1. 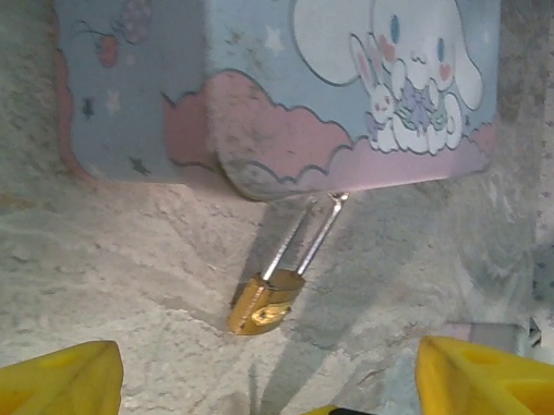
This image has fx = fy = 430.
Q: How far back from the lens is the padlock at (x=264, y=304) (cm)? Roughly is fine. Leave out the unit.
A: 17
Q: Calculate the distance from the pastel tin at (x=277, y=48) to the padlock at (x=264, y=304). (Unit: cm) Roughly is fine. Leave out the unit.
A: 11
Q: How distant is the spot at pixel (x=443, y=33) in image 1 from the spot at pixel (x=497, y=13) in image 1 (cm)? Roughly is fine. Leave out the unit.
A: 6
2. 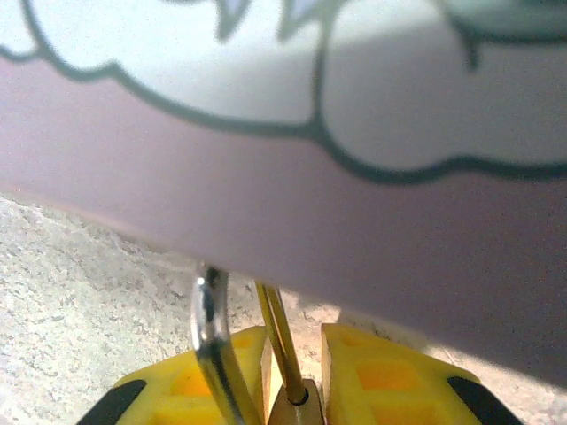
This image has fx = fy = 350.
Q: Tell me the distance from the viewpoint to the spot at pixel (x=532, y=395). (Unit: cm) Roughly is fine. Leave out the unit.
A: 8
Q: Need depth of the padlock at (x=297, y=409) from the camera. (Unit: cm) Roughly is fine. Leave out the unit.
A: 8
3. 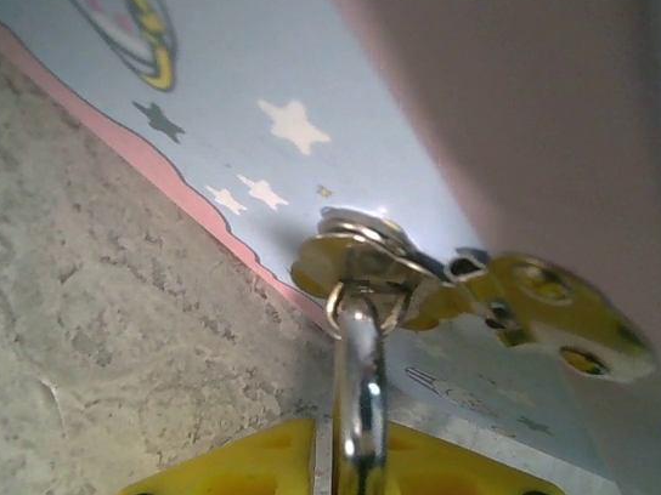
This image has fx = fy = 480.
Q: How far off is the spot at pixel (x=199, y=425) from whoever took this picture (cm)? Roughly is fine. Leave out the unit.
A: 9
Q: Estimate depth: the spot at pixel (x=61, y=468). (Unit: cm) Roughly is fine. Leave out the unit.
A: 7
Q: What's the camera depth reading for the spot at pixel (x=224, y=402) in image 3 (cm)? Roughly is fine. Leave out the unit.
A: 9
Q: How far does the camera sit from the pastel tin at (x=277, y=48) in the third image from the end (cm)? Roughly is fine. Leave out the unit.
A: 9
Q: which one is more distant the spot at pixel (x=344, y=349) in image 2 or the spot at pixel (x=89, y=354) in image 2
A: spot at pixel (x=89, y=354) in image 2
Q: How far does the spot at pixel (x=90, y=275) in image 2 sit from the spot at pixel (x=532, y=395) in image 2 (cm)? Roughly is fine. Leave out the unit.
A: 13
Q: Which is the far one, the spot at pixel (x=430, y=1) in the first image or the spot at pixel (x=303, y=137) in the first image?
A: spot at pixel (x=430, y=1) in the first image
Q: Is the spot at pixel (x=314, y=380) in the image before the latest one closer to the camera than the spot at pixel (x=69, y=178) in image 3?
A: No
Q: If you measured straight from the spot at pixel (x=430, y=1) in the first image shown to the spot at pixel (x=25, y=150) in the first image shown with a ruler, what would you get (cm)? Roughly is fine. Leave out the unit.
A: 14
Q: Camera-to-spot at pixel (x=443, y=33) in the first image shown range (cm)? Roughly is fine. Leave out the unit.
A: 15
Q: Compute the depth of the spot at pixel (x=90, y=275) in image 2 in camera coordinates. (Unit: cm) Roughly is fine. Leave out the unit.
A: 12
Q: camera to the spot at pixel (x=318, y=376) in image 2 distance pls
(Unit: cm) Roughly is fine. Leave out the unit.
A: 10
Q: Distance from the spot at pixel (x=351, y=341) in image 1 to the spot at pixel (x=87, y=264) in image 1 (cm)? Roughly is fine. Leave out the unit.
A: 18
